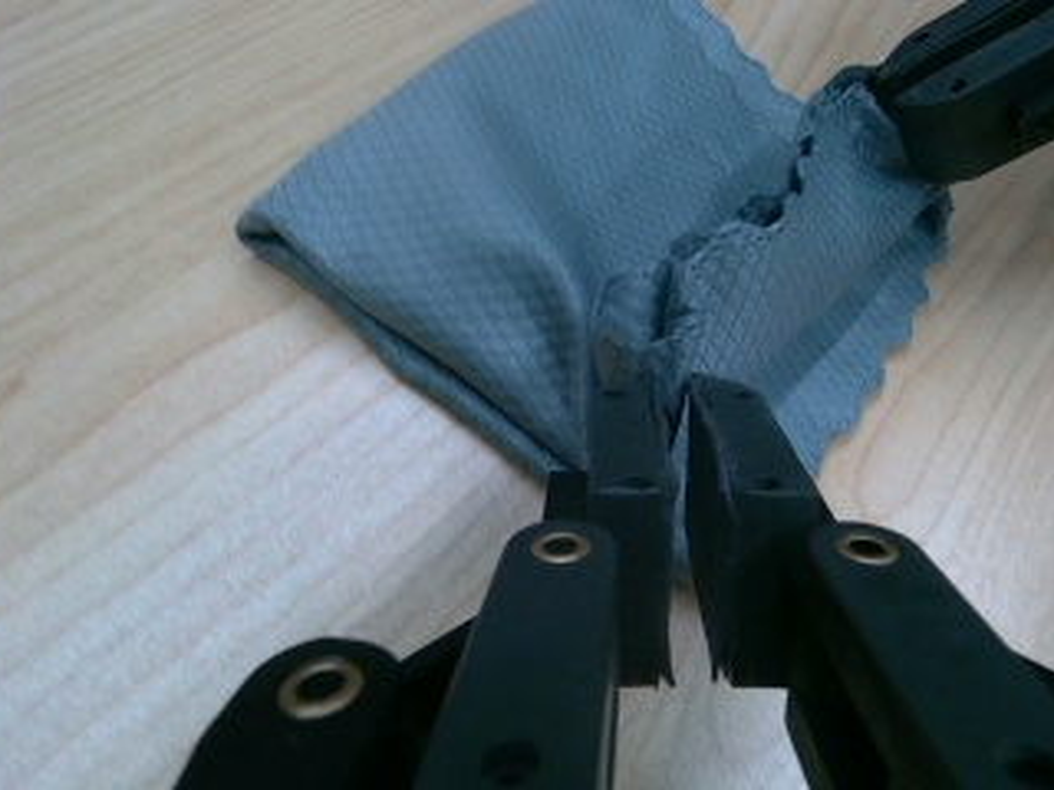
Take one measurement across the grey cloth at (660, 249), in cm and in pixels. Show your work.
Physical span: about 10.6 cm
Edge pixels: (440, 61), (855, 416)
Apparent span = sqrt((855 - 440)^2 + (416 - 61)^2) = 546 px
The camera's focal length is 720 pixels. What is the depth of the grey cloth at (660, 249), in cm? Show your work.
Distance = focal length * physical span / apparent span = 720 * 10.6 / 546 = 14.0 cm
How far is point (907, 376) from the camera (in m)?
0.151
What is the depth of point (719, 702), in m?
0.113
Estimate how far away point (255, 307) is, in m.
0.136
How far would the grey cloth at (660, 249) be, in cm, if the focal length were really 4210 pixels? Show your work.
Distance = focal length * physical span / apparent span = 4210 * 10.6 / 546 = 81.7 cm
